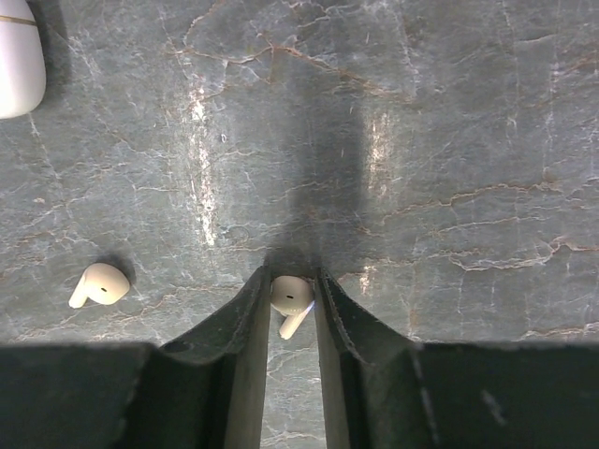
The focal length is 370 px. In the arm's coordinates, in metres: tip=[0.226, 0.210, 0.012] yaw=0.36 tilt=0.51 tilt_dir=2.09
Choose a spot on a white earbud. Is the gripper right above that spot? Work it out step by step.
White earbud: pixel (103, 284)
Going straight down, the gripper lands at: (293, 273)
Gap right in the picture ~ -0.076 m
Gap up in the picture ~ -0.002 m
Picture right, in the arm's axes = (cos(yaw), sin(yaw)) = (cos(0.36), sin(0.36)) = (0.936, 0.352)
Picture up, in the arm's axes = (-sin(yaw), cos(yaw)) = (-0.352, 0.936)
Move = gap right * picture right + gap up * picture up = -0.076 * (0.936, 0.352) + (-0.002) * (-0.352, 0.936) = (-0.070, -0.029) m
Goal = tip + move = (0.226, 0.210) + (-0.070, -0.029) = (0.156, 0.181) m
Distance to move = sqrt((-0.070)**2 + (-0.029)**2) = 0.076 m
Lined up (within 0.02 m)? 0.076 >= 0.02, so no
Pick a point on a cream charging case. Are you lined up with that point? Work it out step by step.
Cream charging case: pixel (21, 56)
Going straight down, the gripper lands at: (293, 273)
Gap right in the picture ~ -0.082 m
Gap up in the picture ~ 0.081 m
Picture right, in the arm's axes = (cos(yaw), sin(yaw)) = (cos(0.36), sin(0.36)) = (0.936, 0.352)
Picture up, in the arm's axes = (-sin(yaw), cos(yaw)) = (-0.352, 0.936)
Move = gap right * picture right + gap up * picture up = -0.082 * (0.936, 0.352) + 0.081 * (-0.352, 0.936) = (-0.105, 0.047) m
Goal = tip + move = (0.226, 0.210) + (-0.105, 0.047) = (0.121, 0.257) m
Distance to move = sqrt((-0.105)**2 + 0.047**2) = 0.115 m
Lined up (within 0.02 m)? 0.115 >= 0.02, so no
